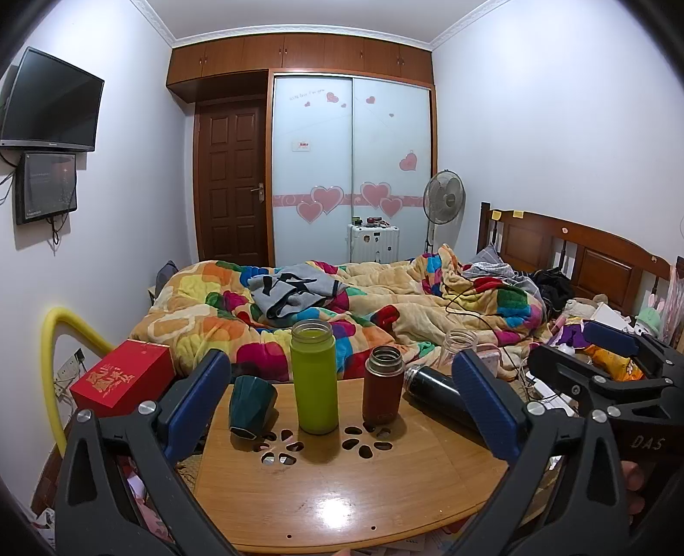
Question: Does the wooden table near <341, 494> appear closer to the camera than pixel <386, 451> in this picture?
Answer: yes

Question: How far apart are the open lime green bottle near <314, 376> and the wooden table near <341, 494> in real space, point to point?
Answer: About 16.7 centimetres.

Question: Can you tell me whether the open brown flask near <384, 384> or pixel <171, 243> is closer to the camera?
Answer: It looks like the open brown flask near <384, 384> is nearer.

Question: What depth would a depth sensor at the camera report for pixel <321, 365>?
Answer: It's about 32.3 centimetres away.

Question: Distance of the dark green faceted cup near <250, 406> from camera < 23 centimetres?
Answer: no

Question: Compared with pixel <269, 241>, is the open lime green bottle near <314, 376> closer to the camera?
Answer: yes

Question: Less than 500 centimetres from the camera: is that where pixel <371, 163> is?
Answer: yes

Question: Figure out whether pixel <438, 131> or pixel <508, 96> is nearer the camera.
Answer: pixel <508, 96>

